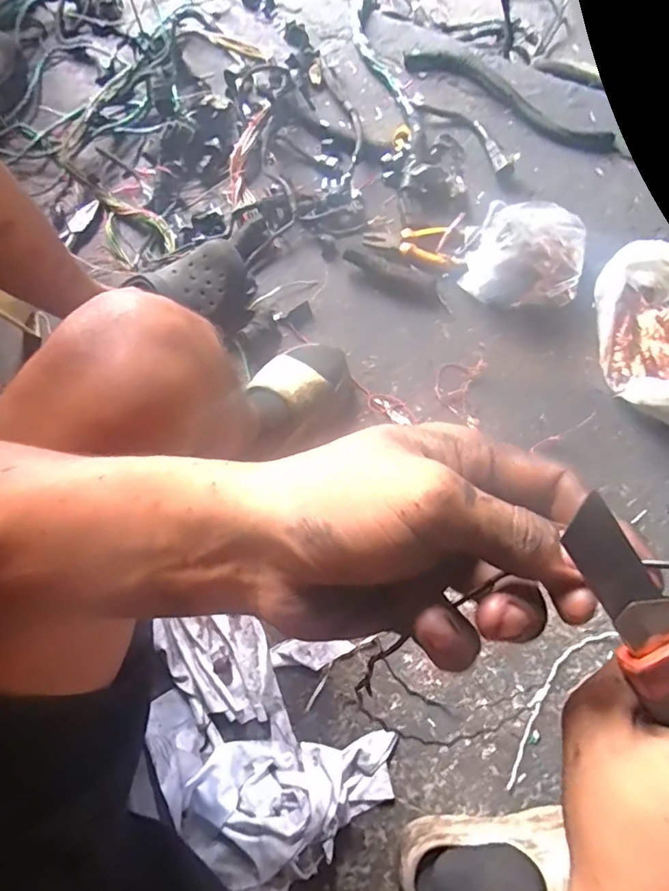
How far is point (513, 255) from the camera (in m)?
0.76
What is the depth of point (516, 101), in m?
0.89
